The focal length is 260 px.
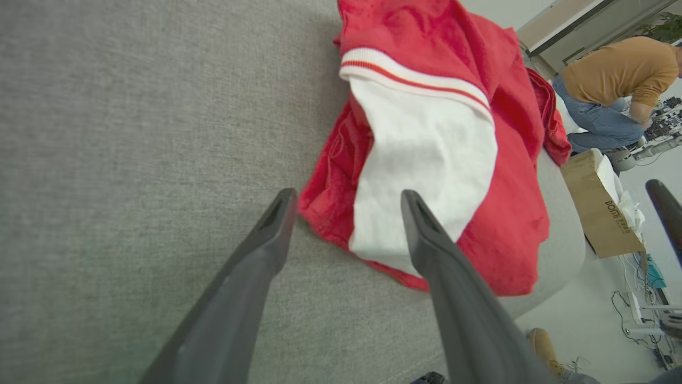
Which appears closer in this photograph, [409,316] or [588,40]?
[409,316]

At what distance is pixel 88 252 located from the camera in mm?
81

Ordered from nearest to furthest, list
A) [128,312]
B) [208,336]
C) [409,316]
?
[208,336], [128,312], [409,316]

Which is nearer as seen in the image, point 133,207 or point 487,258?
point 133,207

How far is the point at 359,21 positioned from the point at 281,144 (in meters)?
0.082

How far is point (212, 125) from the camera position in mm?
115

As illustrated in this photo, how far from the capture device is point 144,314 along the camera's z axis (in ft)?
0.283

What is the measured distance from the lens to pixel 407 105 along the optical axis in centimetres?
11.7

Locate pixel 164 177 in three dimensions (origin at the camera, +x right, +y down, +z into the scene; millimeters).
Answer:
(-68, -2, 99)

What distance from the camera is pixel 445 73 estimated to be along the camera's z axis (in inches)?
5.20

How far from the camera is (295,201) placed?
0.102 metres

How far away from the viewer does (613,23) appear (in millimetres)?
3079

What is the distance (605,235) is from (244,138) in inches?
88.19

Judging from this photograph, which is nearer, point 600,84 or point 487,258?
point 487,258

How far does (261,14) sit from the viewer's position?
0.504ft

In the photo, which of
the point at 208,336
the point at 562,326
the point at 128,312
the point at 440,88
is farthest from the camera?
the point at 562,326

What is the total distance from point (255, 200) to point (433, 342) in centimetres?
14.3

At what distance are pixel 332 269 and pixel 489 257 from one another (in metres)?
0.082

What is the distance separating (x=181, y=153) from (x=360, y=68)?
8.5cm

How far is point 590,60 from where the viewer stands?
146.5cm

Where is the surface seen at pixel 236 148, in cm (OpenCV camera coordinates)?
(-4.8, -1.6, 11.8)

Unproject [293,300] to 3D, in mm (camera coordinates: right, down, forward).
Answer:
(-22, 53, 117)

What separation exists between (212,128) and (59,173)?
0.175 ft
